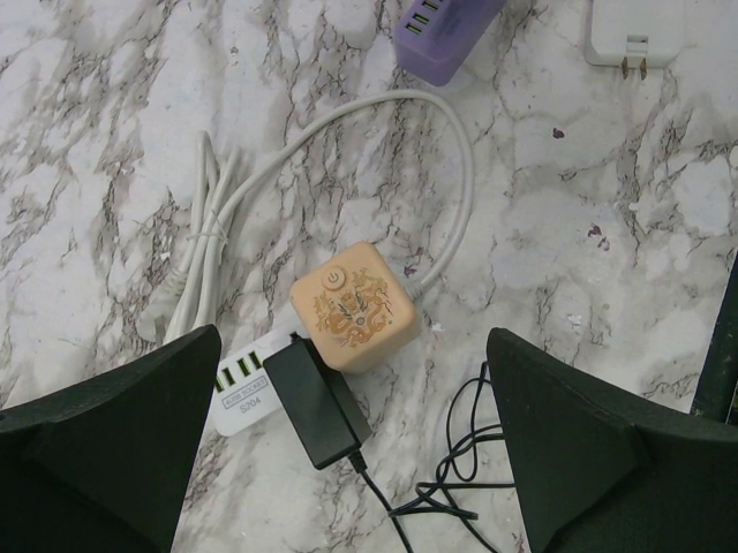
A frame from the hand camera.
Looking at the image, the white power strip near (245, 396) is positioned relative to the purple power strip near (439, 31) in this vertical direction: down.
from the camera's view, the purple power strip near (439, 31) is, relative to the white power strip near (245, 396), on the right.
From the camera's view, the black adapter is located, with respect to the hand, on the left.
